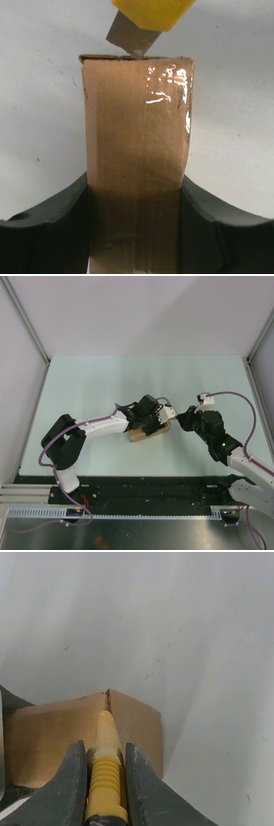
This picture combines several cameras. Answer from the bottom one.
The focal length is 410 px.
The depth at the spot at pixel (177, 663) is 32 cm.
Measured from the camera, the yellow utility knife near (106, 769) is 12 cm away.
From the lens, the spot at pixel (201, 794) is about 28 cm away.
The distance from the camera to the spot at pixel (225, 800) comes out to 28 cm.
